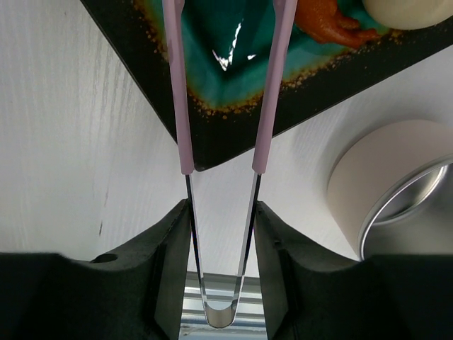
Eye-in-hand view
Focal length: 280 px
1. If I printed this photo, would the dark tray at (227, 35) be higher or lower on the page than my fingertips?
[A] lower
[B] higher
B
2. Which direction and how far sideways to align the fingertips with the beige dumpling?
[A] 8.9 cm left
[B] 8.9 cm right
B
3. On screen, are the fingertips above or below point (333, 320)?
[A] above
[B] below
A
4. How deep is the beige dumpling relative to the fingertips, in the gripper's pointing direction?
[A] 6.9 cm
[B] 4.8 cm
A
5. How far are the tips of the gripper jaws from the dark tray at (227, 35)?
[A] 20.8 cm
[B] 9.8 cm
B
